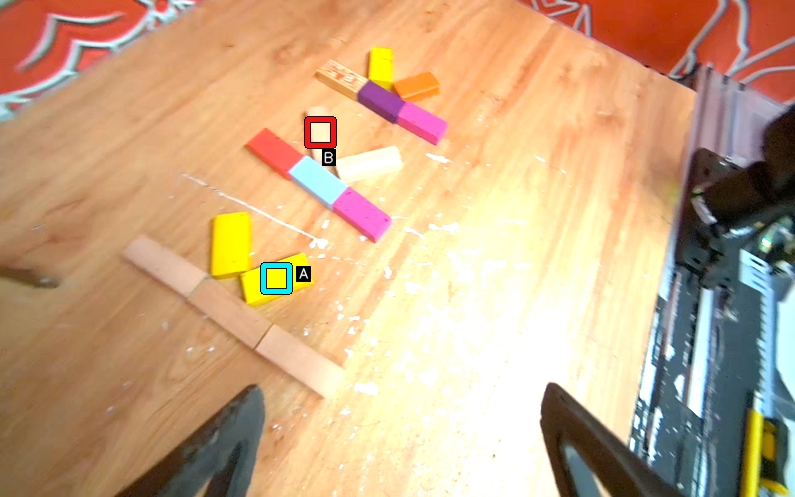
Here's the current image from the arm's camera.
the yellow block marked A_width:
1.2 inches
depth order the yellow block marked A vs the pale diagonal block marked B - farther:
the pale diagonal block
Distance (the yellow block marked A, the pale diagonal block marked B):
6.7 inches
